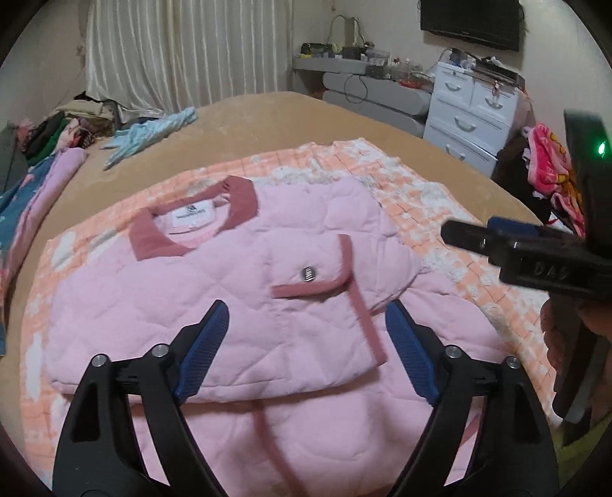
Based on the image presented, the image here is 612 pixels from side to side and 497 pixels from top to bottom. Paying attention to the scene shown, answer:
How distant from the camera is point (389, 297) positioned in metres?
0.241

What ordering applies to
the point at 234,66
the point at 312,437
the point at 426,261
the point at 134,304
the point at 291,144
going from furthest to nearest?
the point at 234,66
the point at 291,144
the point at 426,261
the point at 134,304
the point at 312,437

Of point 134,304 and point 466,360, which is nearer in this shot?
point 466,360

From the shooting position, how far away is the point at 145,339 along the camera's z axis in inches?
6.43

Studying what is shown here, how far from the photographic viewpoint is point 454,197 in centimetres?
43.8

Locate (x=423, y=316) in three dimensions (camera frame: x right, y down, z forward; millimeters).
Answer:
(130, 81, 229)

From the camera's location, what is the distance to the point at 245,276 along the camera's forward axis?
21.6cm

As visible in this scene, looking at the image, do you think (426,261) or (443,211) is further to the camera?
(443,211)

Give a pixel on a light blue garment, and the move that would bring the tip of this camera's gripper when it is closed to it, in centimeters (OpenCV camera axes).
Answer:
[152,133], offset (-63.6, -49.1, 62.0)

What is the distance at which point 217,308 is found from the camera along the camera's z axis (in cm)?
10.4

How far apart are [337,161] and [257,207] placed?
0.258 metres

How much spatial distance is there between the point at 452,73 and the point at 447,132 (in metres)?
0.389

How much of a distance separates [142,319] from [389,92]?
5.804ft

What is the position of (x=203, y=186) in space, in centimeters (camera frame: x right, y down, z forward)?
(-21.7, -12.1, 45.8)

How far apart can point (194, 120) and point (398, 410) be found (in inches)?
50.10

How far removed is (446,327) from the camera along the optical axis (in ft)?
0.702

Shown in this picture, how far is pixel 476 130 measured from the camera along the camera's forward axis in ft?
3.086

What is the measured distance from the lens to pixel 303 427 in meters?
0.156

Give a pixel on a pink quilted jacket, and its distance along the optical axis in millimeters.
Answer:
(244, 290), 206 millimeters
